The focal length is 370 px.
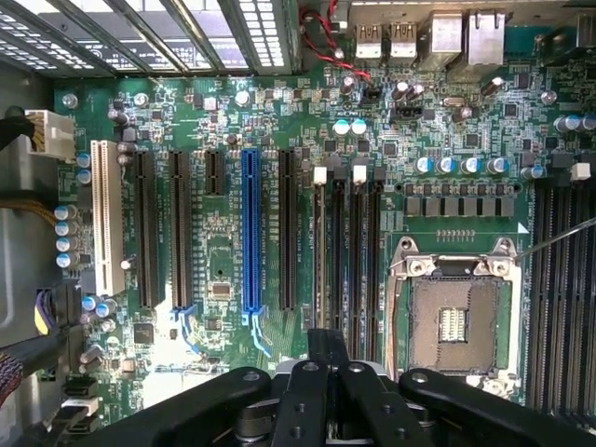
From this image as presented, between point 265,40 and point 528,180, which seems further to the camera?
point 528,180

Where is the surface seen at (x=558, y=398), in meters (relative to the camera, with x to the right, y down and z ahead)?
(0.152, 0.100, 0.212)

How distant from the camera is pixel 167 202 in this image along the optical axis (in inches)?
8.40

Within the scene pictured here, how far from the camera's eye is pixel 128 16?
0.142m

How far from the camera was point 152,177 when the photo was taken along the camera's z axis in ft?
0.685

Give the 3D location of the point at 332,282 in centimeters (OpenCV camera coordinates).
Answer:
(2.0, 3.2, 21.1)

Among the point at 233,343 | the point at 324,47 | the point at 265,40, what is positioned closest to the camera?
the point at 265,40

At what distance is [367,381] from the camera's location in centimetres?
9.9

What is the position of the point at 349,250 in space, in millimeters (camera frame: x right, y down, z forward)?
(30, 13, 209)

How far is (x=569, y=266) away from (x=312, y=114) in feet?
0.559

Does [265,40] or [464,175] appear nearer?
[265,40]

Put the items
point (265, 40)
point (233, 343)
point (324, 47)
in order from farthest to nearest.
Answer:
point (233, 343) > point (324, 47) > point (265, 40)

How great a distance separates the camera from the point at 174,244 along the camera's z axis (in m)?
0.208

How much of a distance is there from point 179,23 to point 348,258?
0.463 ft

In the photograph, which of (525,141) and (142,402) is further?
(142,402)

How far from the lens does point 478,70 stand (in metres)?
0.182

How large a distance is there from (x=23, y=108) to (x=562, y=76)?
0.298 meters

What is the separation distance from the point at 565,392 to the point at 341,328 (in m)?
0.136

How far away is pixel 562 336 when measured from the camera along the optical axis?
21.0 centimetres

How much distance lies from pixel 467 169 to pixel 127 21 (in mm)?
177

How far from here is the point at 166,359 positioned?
0.220 meters

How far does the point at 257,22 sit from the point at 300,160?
0.260 feet

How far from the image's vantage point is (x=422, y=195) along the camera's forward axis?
0.680 feet
